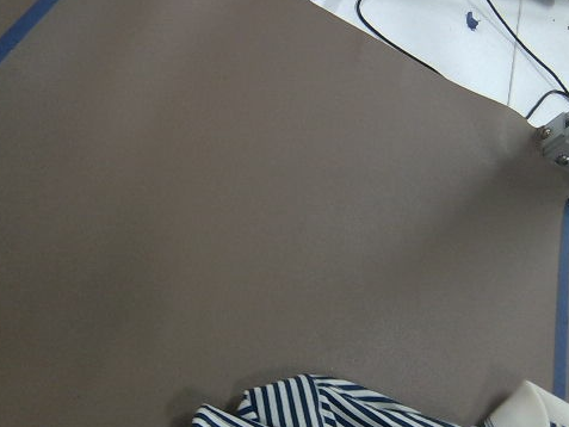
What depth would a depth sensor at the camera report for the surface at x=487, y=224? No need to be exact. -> 0.40 m.
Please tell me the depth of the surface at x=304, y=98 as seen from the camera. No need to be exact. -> 0.39 m.
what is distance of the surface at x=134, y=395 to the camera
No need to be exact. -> 0.26 m.
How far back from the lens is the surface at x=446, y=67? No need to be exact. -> 0.65 m.
